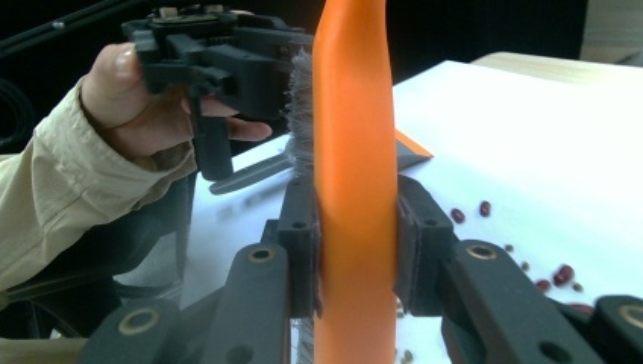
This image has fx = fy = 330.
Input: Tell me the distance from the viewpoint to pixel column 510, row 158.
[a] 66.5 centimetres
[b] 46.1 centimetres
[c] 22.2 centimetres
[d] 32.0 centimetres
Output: d
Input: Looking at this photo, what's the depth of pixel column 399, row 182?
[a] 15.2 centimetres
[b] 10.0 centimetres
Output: b
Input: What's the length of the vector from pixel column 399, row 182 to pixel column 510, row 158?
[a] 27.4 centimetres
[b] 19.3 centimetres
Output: a
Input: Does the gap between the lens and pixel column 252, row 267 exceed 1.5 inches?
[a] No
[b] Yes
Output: b
